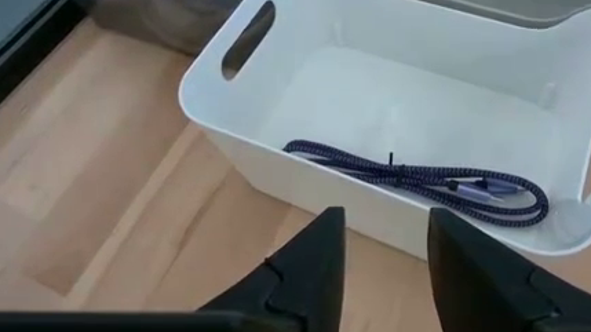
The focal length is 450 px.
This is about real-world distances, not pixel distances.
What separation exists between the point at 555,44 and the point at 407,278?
15.4cm

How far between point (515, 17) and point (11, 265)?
326mm

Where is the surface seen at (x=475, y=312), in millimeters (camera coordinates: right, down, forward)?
(31, 25, 73)

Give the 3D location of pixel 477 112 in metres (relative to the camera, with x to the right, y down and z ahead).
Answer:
(0.117, -0.035, 0.276)

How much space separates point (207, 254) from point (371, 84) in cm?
15.1

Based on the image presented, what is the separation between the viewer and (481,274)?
7.1 cm

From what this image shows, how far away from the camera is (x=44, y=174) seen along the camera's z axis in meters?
0.312

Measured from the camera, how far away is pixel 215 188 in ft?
0.934

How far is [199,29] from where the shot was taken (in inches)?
11.91

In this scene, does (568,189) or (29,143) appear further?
(29,143)

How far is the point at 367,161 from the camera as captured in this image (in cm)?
26.6

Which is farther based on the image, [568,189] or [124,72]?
[124,72]

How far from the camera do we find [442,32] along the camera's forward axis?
0.265m

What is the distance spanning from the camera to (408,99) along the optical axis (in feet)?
0.947

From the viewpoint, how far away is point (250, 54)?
0.914ft

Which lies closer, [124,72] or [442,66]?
[442,66]

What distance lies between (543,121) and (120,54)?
0.310 metres
